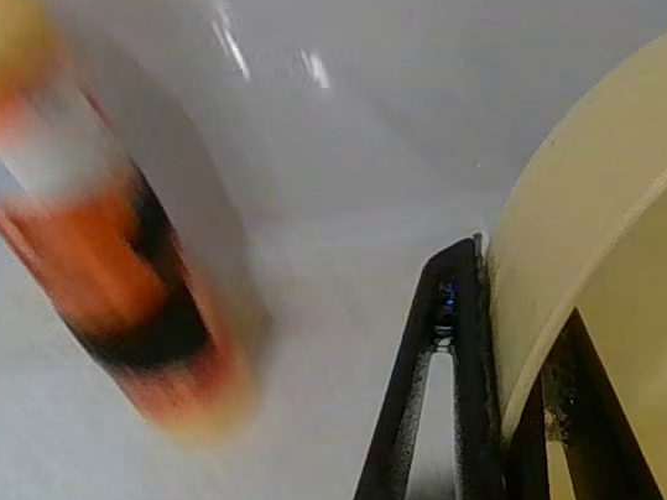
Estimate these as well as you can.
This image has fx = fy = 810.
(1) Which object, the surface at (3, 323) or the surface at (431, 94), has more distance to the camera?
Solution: the surface at (3, 323)
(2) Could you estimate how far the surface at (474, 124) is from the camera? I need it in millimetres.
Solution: approx. 401 mm
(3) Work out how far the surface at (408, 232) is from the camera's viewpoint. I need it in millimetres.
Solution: approx. 442 mm
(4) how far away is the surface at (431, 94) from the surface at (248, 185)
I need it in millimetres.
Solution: approx. 105 mm
